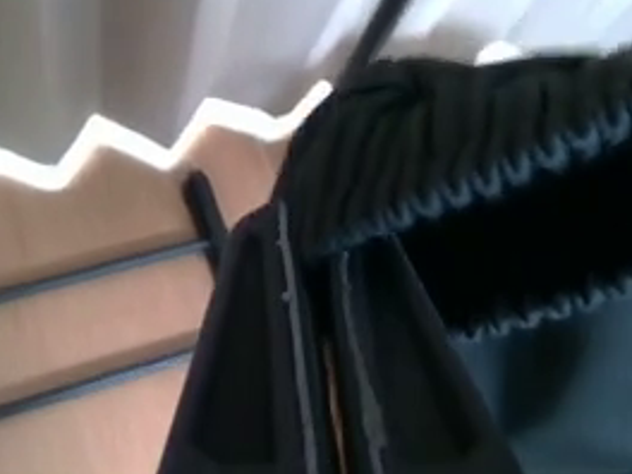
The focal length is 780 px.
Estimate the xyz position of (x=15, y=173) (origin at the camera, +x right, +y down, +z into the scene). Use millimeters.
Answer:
(-447, -94, 1124)

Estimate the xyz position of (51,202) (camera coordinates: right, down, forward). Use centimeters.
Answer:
(-40.6, -5.3, 116.2)

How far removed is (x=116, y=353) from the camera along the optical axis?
1100 mm

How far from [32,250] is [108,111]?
0.816 feet

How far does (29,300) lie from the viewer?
1094mm

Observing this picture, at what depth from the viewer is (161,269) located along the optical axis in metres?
1.172

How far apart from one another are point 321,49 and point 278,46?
0.072 meters

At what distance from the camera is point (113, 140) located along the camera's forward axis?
1.170 metres

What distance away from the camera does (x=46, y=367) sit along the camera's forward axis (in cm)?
106.4

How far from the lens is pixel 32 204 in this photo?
45.32 inches

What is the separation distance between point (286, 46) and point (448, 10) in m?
0.241

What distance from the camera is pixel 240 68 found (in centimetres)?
106.8

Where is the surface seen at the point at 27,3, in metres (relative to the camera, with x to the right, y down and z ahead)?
(-0.302, -0.244, 0.796)

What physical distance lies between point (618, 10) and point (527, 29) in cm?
13.6

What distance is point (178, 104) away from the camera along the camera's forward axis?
108.0 cm

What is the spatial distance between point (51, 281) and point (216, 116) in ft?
1.199

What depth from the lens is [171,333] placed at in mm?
1132

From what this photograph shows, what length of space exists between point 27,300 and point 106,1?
1.549ft
